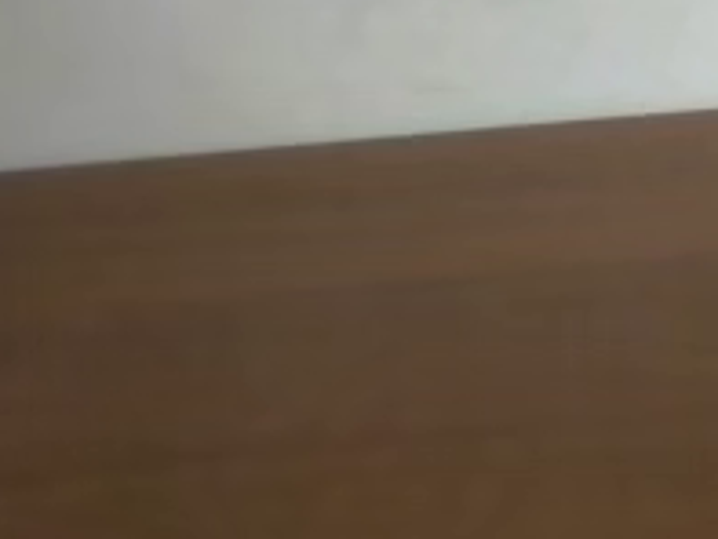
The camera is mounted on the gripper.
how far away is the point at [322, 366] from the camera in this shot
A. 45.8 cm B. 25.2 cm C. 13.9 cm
A
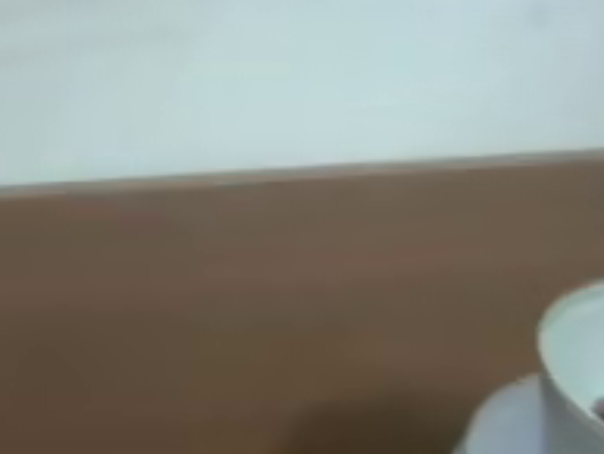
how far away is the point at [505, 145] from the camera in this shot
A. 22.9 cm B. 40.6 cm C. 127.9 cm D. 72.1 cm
D
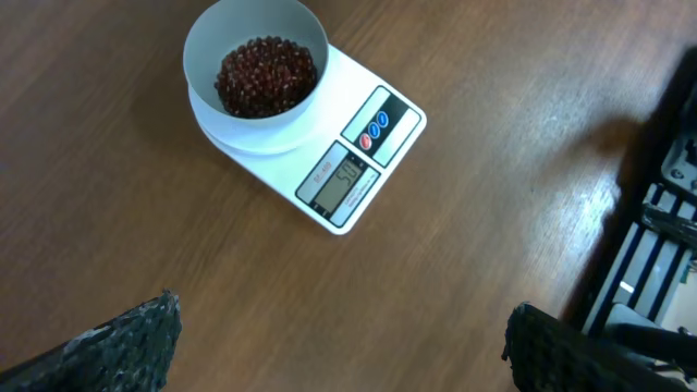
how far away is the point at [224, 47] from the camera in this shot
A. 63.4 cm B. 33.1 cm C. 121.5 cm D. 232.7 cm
B
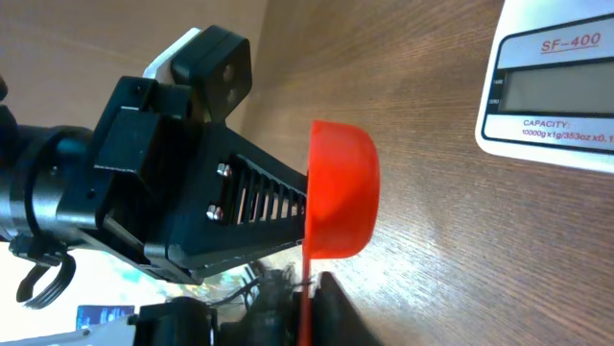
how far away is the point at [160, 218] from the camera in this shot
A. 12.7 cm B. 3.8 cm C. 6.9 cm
A
